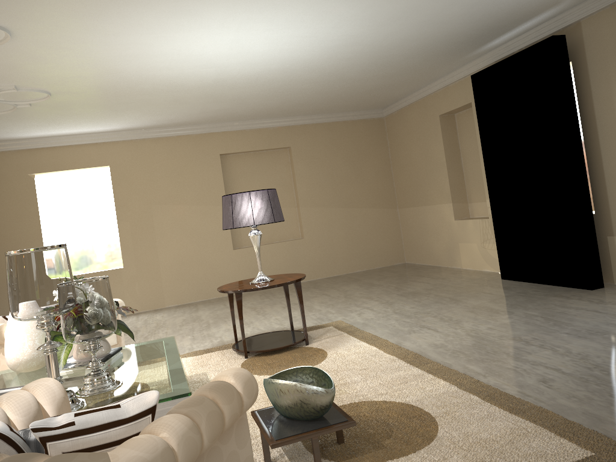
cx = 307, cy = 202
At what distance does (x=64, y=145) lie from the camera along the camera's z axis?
6752mm

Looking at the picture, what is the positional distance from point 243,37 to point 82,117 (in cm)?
274

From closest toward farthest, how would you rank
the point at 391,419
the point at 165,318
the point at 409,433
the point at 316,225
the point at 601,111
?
the point at 409,433 < the point at 391,419 < the point at 601,111 < the point at 165,318 < the point at 316,225

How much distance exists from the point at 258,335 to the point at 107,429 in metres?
3.08

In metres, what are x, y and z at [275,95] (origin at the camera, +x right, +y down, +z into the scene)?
(-0.37, -1.24, 6.19)

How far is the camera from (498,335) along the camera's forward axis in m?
3.48

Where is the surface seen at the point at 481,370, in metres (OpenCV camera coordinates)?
(0.93, 0.91, 2.86)

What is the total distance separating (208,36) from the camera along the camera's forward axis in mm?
3951

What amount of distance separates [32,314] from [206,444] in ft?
3.87

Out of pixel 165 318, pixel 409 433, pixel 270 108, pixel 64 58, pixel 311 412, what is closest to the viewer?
pixel 311 412

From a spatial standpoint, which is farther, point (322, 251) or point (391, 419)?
point (322, 251)

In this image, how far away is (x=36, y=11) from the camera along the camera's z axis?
3.12 meters

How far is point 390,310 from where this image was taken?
4.79 meters

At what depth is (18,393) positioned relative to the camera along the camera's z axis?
1672mm

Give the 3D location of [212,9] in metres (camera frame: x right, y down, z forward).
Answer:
(-0.62, -1.25, 3.46)

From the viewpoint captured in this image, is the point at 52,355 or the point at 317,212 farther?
the point at 317,212

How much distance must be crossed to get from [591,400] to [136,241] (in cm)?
583

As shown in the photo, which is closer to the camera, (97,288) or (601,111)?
(97,288)

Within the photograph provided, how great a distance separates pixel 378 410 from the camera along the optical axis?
2.49 metres

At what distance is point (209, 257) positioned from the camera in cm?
723

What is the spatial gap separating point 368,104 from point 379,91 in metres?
0.80

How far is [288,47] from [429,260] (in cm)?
406

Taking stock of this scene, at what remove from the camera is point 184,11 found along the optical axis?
3.42 m
